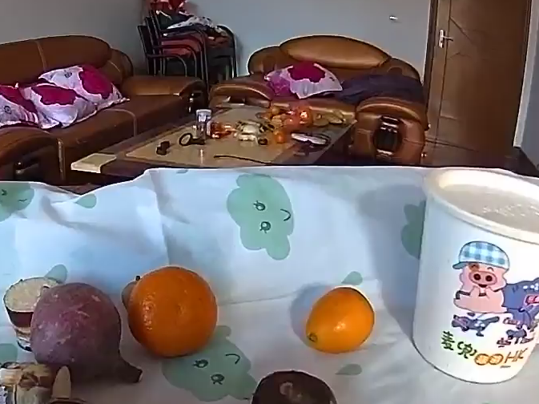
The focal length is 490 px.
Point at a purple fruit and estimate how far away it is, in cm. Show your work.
Position in the image: (77, 320)
Opposite edges: (86, 284), (86, 381)
Apparent size = 381 − 284 = 97 px
Real size ≈ 4.7 cm
Depth = focal length × real size ÷ apparent size = 490 × 4.7 ÷ 97 = 23.7 cm
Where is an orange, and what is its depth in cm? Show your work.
Position in the image: (170, 305)
Opposite edges: (161, 267), (183, 354)
Apparent size = √((183 − 161)² + (354 − 267)²) = 90 px
Real size ≈ 4.7 cm
Depth = focal length × real size ÷ apparent size = 490 × 4.7 ÷ 90 = 25.6 cm
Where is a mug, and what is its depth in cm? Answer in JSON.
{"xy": [504, 244], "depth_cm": 20.2}
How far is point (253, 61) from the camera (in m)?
3.79
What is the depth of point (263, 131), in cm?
202.3
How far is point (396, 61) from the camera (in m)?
3.55
